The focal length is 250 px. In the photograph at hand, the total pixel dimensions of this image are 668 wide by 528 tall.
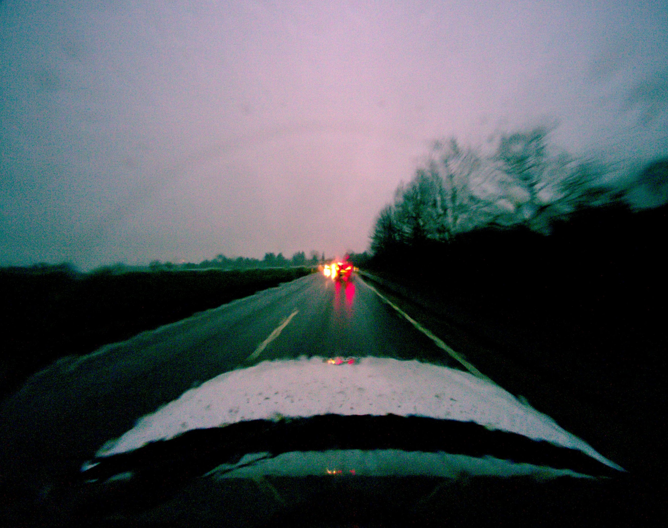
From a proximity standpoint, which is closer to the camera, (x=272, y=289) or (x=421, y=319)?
(x=421, y=319)

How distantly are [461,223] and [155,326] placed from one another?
24.7 meters

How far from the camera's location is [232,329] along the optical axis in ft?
20.3

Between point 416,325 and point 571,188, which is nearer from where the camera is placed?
point 416,325

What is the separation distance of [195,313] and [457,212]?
808 inches

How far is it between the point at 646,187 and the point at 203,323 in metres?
14.7

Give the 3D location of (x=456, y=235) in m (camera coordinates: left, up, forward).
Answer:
(-10.11, 2.29, 21.55)

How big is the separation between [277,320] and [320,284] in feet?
35.3

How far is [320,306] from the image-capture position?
8.95 metres

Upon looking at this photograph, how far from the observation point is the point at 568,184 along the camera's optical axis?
12.1m

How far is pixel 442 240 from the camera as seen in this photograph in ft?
75.0

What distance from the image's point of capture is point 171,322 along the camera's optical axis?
7.49 m

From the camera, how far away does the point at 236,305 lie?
10.4 m

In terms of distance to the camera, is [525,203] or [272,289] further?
[272,289]

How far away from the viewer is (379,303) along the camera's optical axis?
30.4ft

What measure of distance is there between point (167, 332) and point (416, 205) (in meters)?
20.5

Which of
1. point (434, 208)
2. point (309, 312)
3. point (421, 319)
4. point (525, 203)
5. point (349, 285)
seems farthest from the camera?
point (349, 285)

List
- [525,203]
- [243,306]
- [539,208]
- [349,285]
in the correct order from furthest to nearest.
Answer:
[349,285], [525,203], [539,208], [243,306]

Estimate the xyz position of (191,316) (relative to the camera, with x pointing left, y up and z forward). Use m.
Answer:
(4.81, -1.75, 8.18)

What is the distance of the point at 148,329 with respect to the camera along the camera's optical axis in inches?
263

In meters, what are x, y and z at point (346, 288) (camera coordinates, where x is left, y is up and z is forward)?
(-0.72, -2.45, 23.65)

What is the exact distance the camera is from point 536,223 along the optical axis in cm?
1154

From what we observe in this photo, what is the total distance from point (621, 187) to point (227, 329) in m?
13.2
